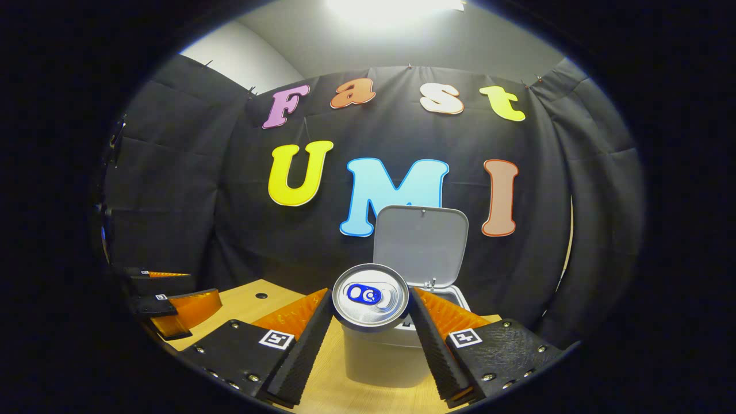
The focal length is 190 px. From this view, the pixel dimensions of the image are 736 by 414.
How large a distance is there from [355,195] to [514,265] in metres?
0.67

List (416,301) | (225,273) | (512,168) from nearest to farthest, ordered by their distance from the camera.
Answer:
(416,301) < (512,168) < (225,273)

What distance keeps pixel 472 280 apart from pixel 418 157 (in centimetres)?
52.5

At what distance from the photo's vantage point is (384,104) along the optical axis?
0.63 m

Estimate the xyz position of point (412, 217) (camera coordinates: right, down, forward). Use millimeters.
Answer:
(84, 9, 352)

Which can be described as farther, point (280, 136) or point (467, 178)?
point (280, 136)

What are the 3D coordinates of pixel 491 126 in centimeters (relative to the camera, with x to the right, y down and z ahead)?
(47.7, -38.3, 51.9)

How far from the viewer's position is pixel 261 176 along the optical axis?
72.2 cm

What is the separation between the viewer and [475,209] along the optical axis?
0.53 m

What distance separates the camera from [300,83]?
2.463ft

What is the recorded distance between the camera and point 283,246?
68.9 cm

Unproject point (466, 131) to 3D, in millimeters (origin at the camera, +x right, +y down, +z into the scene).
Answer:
(354, -339, 544)

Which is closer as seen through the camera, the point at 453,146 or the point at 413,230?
the point at 413,230

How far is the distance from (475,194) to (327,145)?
1.894ft

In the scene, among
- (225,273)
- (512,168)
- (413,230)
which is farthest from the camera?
(225,273)

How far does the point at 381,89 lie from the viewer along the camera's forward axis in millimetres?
644

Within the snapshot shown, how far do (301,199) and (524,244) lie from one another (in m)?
0.87

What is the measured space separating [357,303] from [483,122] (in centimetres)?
77.6

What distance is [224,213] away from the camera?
29.71 inches

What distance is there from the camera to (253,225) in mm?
723

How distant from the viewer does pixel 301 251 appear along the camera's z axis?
0.67m

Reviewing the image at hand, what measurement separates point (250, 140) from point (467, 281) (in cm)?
126.1
